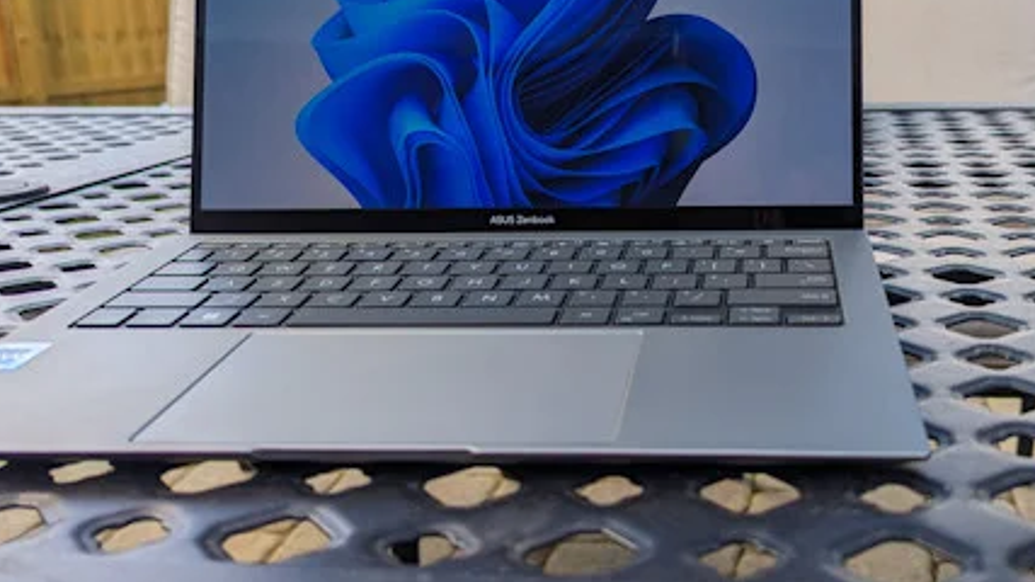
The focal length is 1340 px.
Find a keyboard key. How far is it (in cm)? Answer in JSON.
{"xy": [422, 316], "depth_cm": 49.0}
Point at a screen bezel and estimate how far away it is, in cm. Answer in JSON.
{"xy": [524, 212], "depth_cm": 60.8}
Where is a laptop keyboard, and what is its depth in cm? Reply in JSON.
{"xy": [490, 289], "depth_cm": 51.6}
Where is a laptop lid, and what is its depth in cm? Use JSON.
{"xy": [532, 8], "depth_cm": 60.9}
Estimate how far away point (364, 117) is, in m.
0.614
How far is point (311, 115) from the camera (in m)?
0.619
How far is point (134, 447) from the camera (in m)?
0.386
